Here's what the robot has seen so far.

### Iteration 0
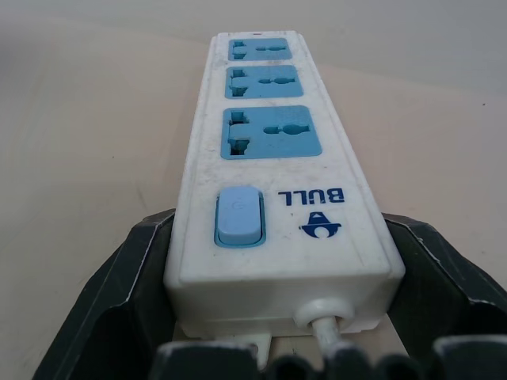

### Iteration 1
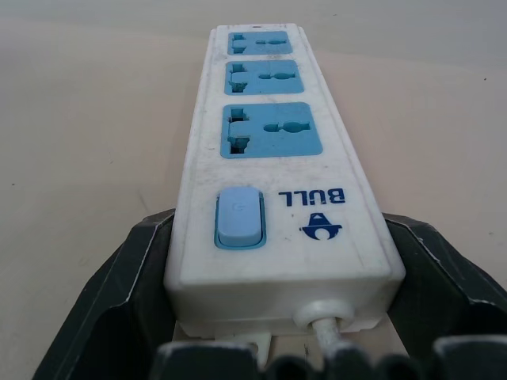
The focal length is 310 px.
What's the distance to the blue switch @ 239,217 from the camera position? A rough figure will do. About 3 in from the camera.
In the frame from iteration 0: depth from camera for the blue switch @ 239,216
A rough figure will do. It's 3 in away.
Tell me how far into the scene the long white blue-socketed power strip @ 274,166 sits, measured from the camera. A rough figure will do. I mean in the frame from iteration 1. Close to 4 in.
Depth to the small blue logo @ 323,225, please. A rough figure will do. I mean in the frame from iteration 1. Depth: 3 in.
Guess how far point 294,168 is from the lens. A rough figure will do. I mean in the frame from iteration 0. 4 in or so.
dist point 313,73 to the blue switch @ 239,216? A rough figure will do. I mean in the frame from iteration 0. That's roughly 4 in.
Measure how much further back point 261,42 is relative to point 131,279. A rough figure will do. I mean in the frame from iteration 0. That's about 4 in.
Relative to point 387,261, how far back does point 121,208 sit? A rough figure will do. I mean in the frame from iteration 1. Roughly 2 in farther from the camera.
